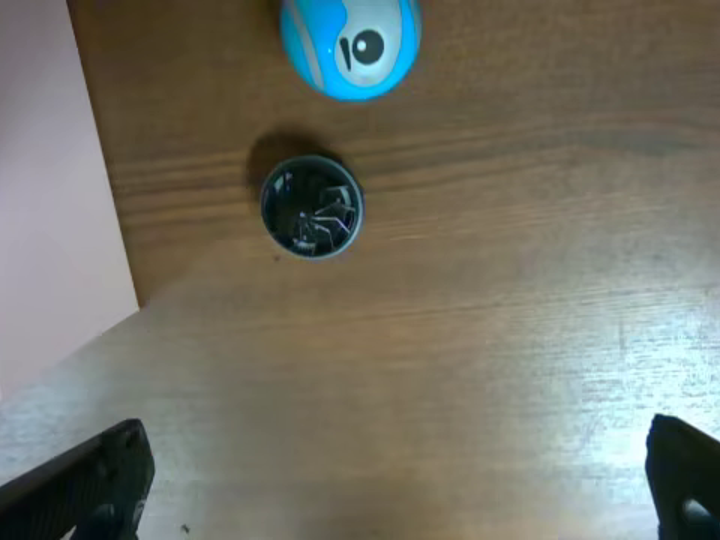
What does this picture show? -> It shows a brown wooden surface seen from above, with a small dark round container, a blue rounded object with a cartoon eye, and two black gripper fingers at the lower corners.
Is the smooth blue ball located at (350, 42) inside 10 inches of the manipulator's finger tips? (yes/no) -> Yes
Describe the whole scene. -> A camera looks down on a brown wood-grain surface with light shining off its right side. A small dark round container holding some thin shiny pieces sits near a blue rounded object with a cartoon eye, and a plain pale area fills the upper left. Black gripper fingers reach in from the two bottom corners.
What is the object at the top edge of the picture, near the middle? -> It is a rounded bright blue object with a pale grey patch and a cartoon eye on it.
